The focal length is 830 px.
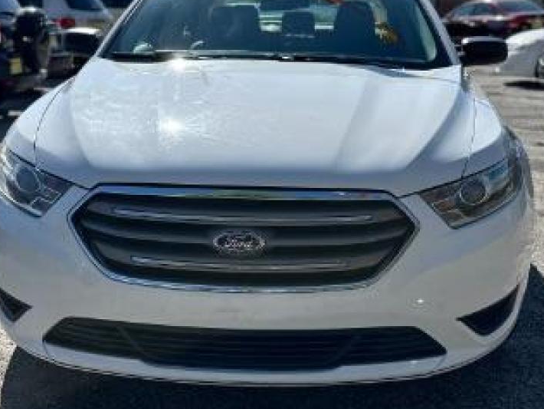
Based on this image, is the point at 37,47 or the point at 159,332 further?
the point at 37,47

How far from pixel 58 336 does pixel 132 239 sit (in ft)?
1.38

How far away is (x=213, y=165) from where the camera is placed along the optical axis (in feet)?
8.30

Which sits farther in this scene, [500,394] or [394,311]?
[500,394]

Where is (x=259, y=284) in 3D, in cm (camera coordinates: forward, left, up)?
(247, 4, -24)

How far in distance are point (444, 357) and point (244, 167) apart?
0.87 m

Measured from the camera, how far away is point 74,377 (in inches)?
126

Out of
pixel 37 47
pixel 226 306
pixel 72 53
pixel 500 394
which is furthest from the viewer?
pixel 37 47

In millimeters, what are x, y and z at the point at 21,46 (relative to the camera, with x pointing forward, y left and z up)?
(9375, 2790, 1763)

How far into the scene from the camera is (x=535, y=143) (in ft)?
27.6

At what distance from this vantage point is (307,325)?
247 centimetres

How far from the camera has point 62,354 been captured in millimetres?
2660

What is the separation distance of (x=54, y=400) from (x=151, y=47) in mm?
1715

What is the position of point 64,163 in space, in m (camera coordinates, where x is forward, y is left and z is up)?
(2.66, 0.66, 0.13)

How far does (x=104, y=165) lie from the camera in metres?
2.59

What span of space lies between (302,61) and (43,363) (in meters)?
1.66

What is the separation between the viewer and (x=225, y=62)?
361 centimetres

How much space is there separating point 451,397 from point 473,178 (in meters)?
0.89

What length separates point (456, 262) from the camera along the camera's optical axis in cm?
254

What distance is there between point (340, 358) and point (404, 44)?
1.88m

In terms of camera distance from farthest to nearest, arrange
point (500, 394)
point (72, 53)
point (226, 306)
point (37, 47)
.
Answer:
1. point (37, 47)
2. point (72, 53)
3. point (500, 394)
4. point (226, 306)

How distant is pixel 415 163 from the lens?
2.60 m

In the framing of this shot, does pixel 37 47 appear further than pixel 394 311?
Yes
